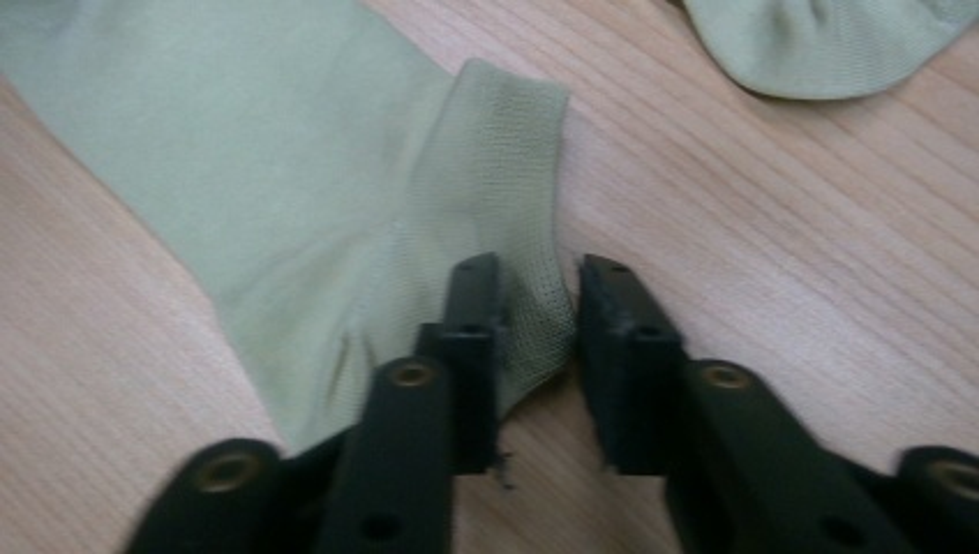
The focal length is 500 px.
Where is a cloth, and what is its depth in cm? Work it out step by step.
Location: (800, 49)
Edge pixels: (707, 49), (940, 49)
Span in pixels = 940 - 707 = 233 px
Real span ≈ 5.9 cm
Depth = focal length · real span / span in pixels = 500 · 5.9 / 233 = 12.7 cm
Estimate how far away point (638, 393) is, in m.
0.074
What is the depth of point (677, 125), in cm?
12.4
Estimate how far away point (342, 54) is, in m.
0.130
